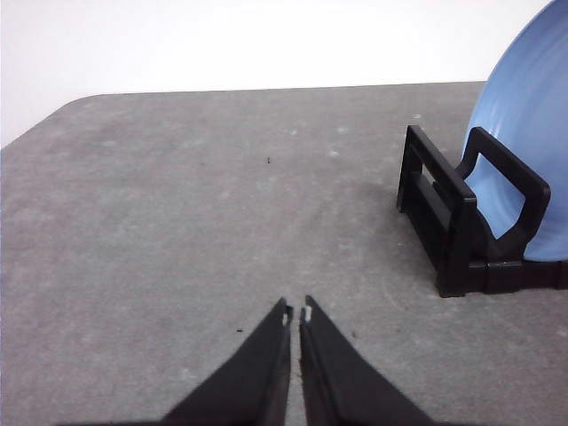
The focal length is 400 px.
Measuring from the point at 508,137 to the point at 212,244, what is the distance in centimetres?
27.1

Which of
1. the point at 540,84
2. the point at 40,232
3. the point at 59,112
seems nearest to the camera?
the point at 540,84

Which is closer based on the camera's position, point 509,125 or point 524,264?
point 524,264

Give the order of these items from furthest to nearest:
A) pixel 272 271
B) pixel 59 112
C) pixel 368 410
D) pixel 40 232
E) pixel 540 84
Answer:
pixel 59 112 > pixel 40 232 > pixel 540 84 > pixel 272 271 > pixel 368 410

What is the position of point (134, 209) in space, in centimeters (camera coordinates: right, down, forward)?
(-15.7, -0.3, 39.5)

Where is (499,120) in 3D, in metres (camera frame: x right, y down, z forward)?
(0.179, -0.081, 0.356)

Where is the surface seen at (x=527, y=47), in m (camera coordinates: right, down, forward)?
(0.192, -0.137, 0.336)

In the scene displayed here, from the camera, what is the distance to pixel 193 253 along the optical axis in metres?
0.33

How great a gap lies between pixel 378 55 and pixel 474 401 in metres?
0.58

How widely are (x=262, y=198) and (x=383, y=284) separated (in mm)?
160

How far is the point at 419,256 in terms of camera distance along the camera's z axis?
319 millimetres

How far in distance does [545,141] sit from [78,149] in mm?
518

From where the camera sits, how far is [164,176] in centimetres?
45.0

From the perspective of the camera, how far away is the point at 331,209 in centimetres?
38.0

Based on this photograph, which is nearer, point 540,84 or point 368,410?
point 368,410

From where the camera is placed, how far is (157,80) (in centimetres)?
70.3

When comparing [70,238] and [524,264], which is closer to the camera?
[524,264]

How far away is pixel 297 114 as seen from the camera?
59.7cm

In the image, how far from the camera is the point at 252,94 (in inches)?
27.21

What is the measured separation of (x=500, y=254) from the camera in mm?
274

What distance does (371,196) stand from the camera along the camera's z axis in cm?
39.6

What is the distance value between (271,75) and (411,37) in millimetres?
238

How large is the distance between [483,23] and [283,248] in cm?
54.7
